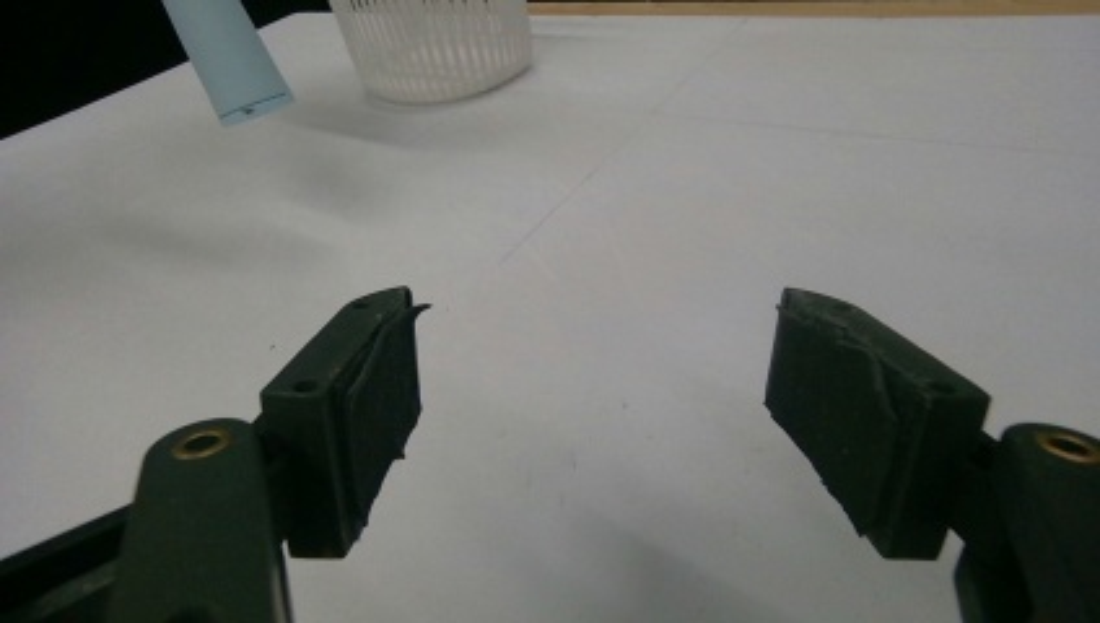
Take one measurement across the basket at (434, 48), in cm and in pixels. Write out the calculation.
Physical size ~ 11.2 cm
Edge pixels: (351, 51), (530, 51)
Apparent size = 530 - 351 = 179 px
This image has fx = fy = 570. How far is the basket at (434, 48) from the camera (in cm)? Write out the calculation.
Depth = focal length * physical size / apparent size = 570 * 11.2 / 179 = 35.7 cm
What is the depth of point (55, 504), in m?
0.169
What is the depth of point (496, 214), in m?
0.246
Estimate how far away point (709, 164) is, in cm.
24.7
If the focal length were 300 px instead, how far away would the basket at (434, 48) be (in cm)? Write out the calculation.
Depth = focal length * physical size / apparent size = 300 * 11.2 / 179 = 18.8 cm
